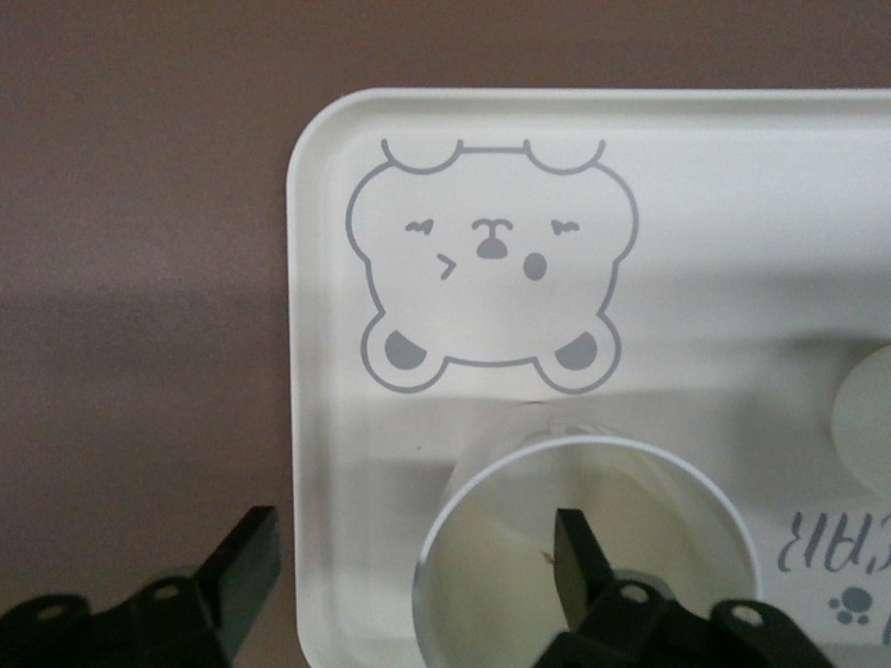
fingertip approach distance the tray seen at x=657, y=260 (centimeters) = 3.6
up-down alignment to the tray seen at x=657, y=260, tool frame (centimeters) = up 8.8
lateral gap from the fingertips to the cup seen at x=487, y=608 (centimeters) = right 2.2
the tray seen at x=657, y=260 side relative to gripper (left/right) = right
